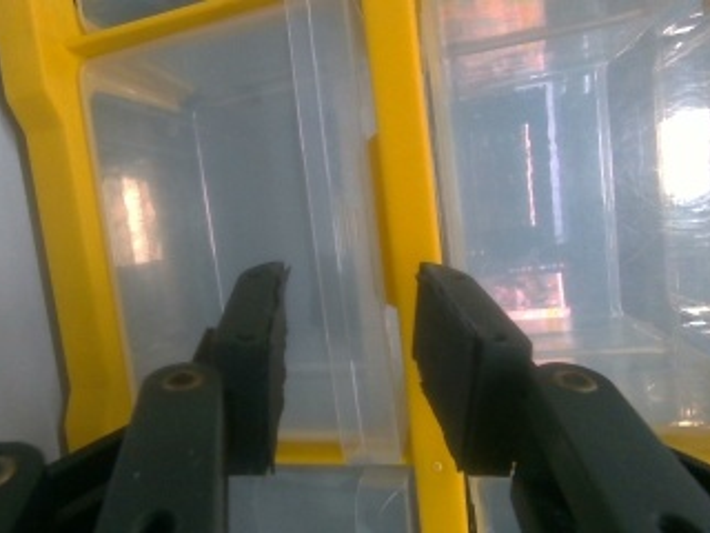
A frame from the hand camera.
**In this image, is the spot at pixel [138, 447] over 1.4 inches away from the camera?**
Yes.

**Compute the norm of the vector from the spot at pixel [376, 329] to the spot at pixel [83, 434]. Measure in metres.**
0.092 metres.

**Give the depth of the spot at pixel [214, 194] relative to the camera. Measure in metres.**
0.134 metres.

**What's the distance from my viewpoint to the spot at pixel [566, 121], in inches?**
5.0 inches.

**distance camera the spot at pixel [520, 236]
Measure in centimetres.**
13.1 centimetres.

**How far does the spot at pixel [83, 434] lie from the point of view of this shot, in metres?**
0.134 metres.

